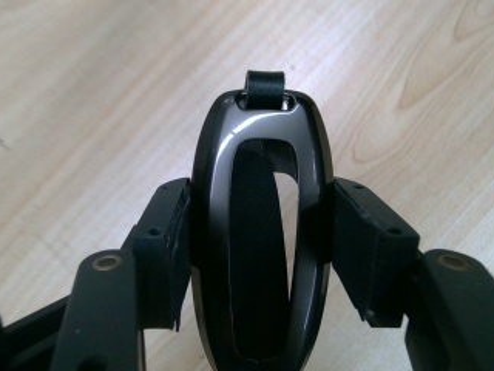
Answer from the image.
Can you tell how far the black strap at <264, 82> is from the camera in cm? Format: JSON
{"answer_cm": 9.4}
How much jaw opening does the black strap at <264, 82> require in cm? Format: JSON
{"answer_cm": 1.0}
